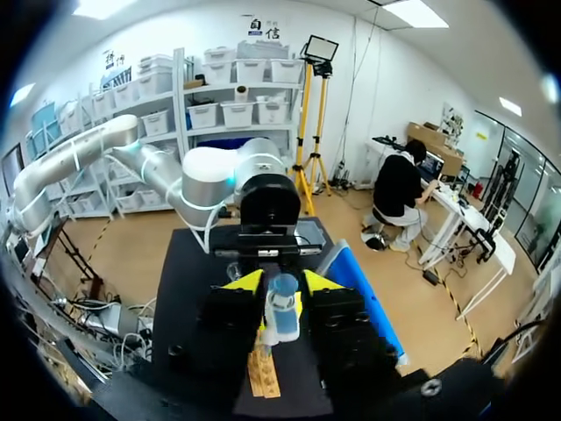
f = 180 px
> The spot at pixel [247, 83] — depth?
About 4.5 ft from the camera.
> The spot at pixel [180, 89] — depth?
About 4.0 ft from the camera.
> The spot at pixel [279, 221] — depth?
About 0.7 ft from the camera.
